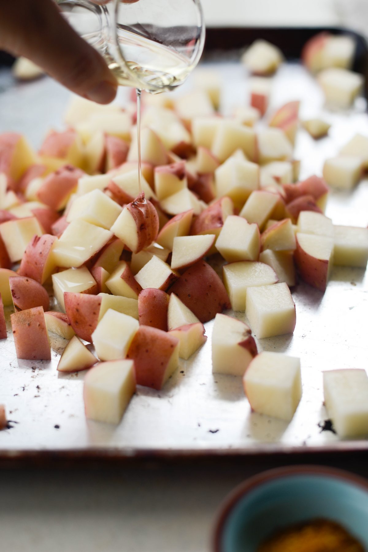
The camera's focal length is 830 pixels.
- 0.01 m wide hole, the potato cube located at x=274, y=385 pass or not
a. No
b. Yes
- a. No
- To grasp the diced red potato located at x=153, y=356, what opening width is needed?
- 0.019 m.
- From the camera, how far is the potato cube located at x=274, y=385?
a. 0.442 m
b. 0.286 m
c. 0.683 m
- b. 0.286 m
